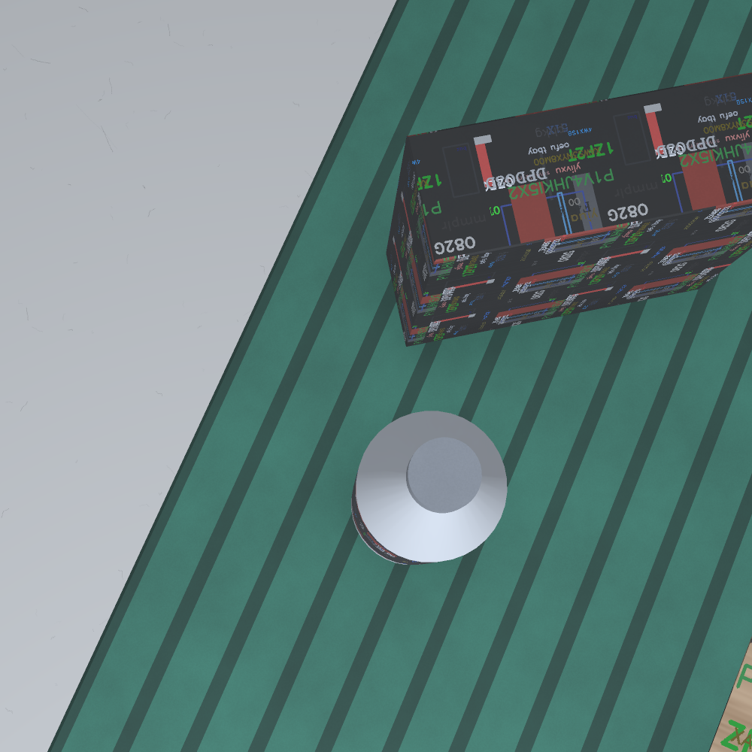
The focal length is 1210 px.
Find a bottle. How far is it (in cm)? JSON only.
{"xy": [428, 489], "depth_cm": 48.6}
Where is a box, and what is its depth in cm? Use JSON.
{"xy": [571, 208], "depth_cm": 51.8}
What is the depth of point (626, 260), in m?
0.590
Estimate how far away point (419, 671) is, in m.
0.672
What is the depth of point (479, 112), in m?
0.727
